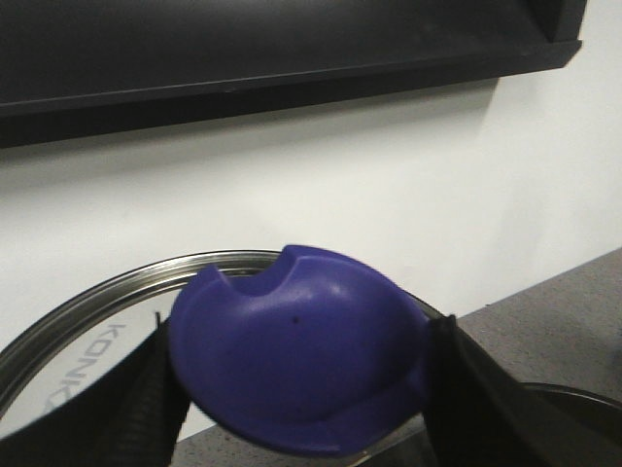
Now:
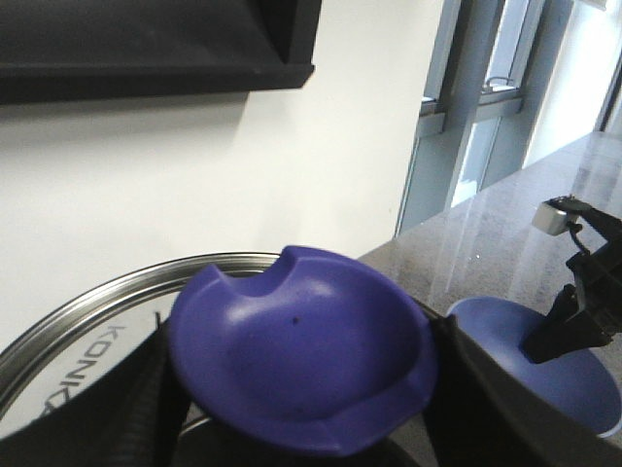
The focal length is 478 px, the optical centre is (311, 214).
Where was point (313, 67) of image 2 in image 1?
[580, 43]
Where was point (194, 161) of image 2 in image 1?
[443, 148]
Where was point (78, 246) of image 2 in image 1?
[345, 225]
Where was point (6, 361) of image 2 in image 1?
moved
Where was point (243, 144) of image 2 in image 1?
[489, 130]
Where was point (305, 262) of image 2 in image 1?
moved
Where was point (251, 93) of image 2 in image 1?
[501, 79]
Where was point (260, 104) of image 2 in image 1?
[511, 89]
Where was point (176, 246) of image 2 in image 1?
[421, 230]
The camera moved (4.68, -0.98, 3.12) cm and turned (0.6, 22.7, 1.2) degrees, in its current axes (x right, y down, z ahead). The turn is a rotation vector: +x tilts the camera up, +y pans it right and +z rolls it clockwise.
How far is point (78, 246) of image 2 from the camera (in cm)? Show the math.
In image 1: (345, 225)
Lens distortion: small
With the camera's turn undone = (345, 225) rotated by (-0.6, -22.7, -1.2) degrees = (150, 232)
Shift in x = 150 − 78 = 72 px
Pixels from centre = 150 − 311 = -161 px
Depth = (focal length × move right − pixels from centre × move ahead) ÷ shift = (478 × 4.68 − (-161) × 3.12) ÷ 72 = (2237.04 − (-502.32)) ÷ 72 = 2739.36 ÷ 72 = 38.0 cm
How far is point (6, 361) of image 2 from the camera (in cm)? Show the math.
In image 1: it moved, so can't triangulate
Estimated depth ≈ 14.1 cm
